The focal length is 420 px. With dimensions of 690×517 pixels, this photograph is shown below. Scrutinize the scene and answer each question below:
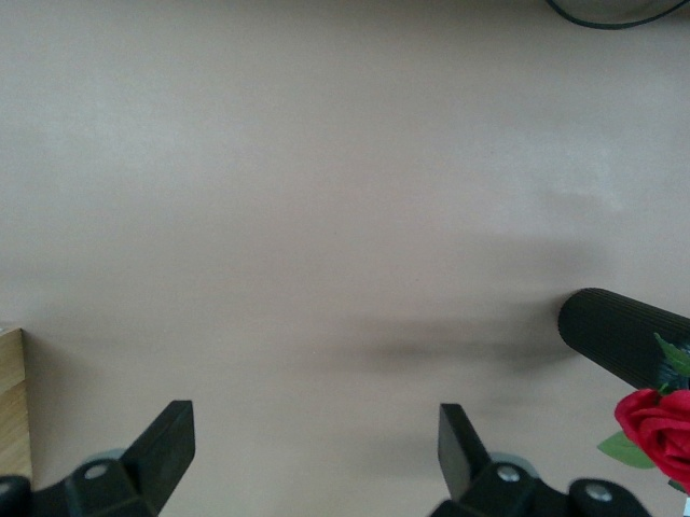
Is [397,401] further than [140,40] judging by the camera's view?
Yes

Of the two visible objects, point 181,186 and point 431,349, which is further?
point 431,349

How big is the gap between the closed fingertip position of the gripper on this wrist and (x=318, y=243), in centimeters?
41.9

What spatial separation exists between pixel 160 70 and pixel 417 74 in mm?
333

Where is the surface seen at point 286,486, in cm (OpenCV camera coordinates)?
(-9.3, 34.3, 62.8)

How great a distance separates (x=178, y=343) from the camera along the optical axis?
0.586m

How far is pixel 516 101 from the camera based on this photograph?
0.556 m

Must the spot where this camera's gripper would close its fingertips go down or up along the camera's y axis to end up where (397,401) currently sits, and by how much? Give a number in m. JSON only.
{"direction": "down", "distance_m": 0.148}

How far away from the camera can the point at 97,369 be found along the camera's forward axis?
587mm

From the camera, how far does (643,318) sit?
0.465m

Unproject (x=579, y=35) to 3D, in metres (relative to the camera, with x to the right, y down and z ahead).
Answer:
(0.307, -0.299, 0.547)

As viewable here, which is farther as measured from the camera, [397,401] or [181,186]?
[397,401]

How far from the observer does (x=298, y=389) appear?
605 millimetres

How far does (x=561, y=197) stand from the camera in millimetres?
579

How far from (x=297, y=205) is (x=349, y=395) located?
28.6cm

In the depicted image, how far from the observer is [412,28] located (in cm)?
53.6

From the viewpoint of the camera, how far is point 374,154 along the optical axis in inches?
21.99

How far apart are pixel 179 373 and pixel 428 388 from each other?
0.361 meters

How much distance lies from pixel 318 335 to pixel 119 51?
0.454 meters

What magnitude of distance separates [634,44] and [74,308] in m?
0.839

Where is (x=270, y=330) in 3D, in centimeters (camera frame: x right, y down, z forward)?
(-11.0, 9.9, 58.9)

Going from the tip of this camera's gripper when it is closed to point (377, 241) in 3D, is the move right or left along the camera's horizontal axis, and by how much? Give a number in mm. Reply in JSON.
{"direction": "right", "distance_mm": 52}

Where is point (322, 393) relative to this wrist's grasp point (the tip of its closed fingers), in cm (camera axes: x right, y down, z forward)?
(-2.5, 13.5, 44.4)

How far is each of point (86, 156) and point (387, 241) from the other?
1.358 feet

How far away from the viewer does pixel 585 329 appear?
53.6 centimetres
